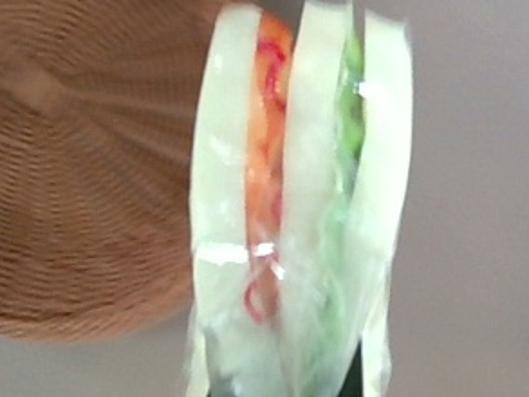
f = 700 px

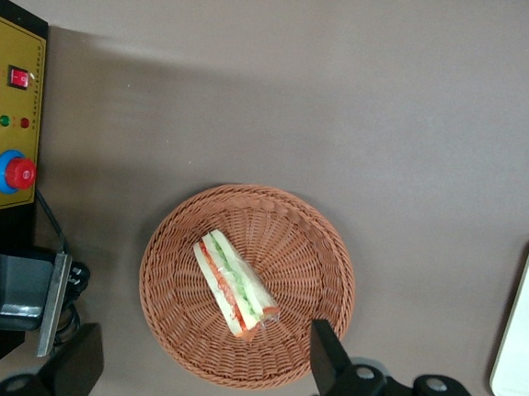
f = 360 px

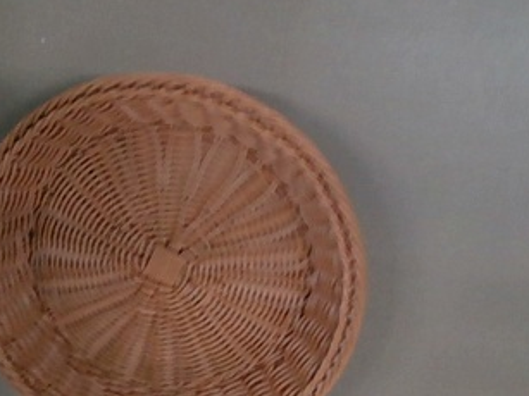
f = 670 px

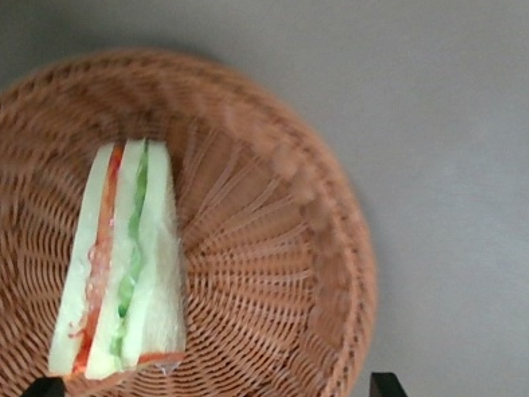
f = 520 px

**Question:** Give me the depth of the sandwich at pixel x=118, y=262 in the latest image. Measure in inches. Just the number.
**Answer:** 11.3

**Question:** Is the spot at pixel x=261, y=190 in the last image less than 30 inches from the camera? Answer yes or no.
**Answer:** yes

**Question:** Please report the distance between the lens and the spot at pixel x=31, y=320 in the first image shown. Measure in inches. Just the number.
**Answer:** 18.3

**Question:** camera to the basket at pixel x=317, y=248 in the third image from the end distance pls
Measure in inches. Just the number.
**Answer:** 19.9

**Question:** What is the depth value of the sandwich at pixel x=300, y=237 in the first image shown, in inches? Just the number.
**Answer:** 5.2

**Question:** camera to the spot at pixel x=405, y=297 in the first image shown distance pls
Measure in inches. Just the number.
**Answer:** 18.3

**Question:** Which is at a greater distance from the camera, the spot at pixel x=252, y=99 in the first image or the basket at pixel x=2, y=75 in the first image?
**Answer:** basket at pixel x=2, y=75 in the first image

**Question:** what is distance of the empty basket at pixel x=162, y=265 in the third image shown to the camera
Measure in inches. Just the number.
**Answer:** 20.1

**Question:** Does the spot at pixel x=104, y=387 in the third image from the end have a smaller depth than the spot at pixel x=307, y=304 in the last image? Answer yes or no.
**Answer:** no

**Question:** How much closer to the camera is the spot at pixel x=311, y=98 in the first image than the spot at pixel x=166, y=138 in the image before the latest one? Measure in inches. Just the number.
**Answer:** 13.7

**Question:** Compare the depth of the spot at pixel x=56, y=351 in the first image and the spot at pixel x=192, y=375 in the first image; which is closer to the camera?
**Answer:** spot at pixel x=192, y=375 in the first image

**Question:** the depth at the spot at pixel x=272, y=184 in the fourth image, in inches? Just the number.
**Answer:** 13.6

